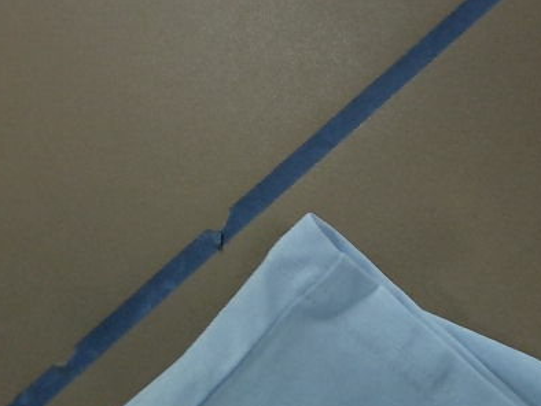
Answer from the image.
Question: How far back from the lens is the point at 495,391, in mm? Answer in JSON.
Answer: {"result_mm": 213}

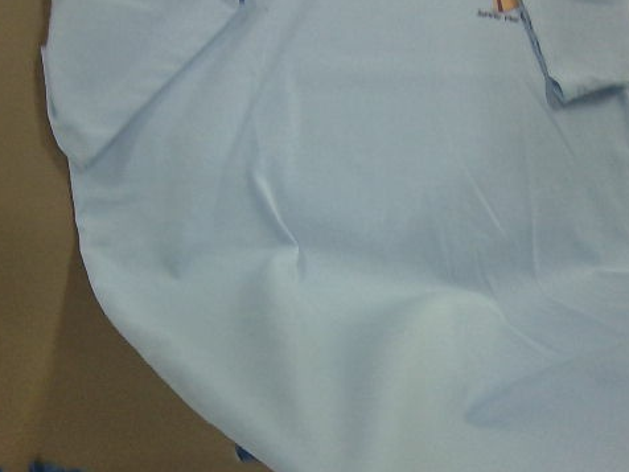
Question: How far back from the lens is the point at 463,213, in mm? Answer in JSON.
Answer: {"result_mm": 495}

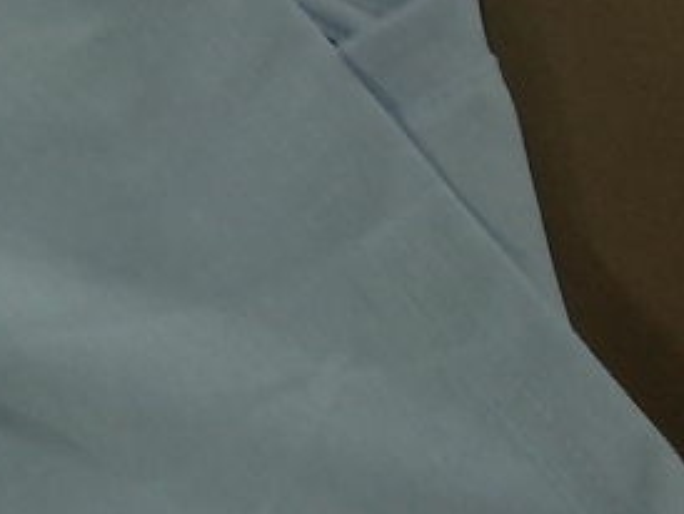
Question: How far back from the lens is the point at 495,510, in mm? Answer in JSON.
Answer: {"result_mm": 222}

